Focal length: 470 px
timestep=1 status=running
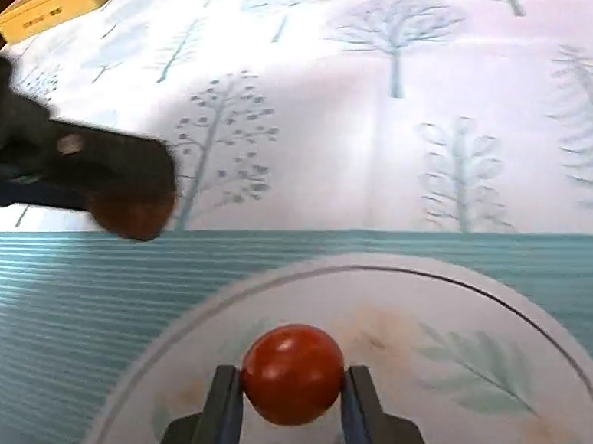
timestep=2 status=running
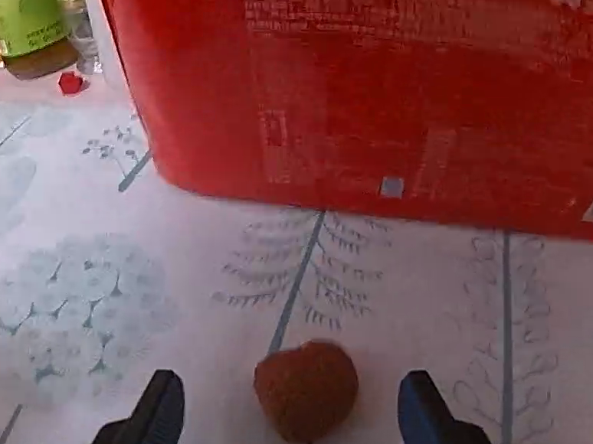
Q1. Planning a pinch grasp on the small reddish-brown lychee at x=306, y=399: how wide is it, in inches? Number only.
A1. 1.2

